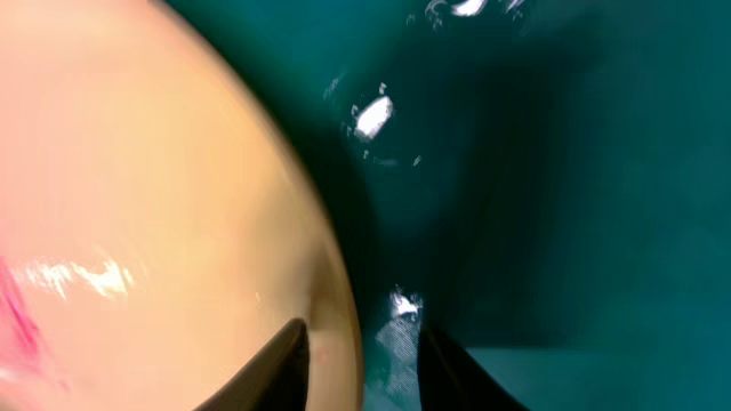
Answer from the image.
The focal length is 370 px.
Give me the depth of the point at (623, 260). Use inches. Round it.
3in
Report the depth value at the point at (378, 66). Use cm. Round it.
8cm
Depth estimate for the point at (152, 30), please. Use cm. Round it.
9cm
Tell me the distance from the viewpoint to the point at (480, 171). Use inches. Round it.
3in
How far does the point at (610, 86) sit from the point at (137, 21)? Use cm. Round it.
11cm
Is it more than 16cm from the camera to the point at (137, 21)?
no
